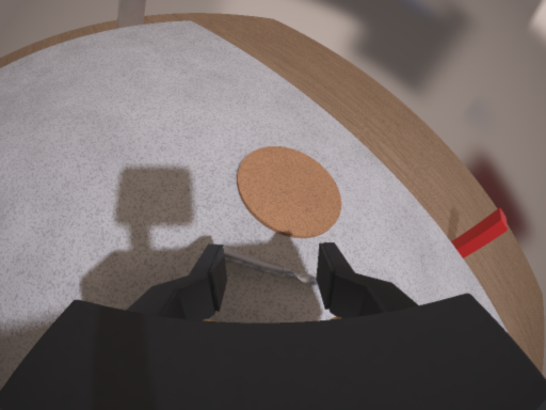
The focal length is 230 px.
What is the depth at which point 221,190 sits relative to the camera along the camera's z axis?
0.166 metres

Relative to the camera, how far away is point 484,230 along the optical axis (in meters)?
1.230

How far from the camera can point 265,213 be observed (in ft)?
0.533

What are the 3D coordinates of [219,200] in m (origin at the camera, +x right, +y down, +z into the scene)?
(-0.038, -0.003, 0.161)

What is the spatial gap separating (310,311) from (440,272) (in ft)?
0.538

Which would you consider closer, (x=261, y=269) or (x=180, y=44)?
(x=261, y=269)

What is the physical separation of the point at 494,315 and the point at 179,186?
40.2 cm

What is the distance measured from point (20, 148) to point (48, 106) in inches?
2.58

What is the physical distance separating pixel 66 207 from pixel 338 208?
0.208 metres

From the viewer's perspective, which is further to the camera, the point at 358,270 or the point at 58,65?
the point at 58,65

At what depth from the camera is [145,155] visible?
161mm

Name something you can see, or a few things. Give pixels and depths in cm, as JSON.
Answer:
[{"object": "coaster", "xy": [288, 192], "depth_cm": 18.0}]

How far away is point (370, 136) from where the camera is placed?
218.8cm

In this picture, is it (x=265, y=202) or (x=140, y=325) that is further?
(x=265, y=202)

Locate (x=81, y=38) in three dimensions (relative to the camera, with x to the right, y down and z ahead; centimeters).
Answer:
(-34.8, -30.1, 24.5)

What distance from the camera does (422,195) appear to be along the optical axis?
1.930m

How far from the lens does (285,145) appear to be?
219 millimetres

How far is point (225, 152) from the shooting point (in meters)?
0.189
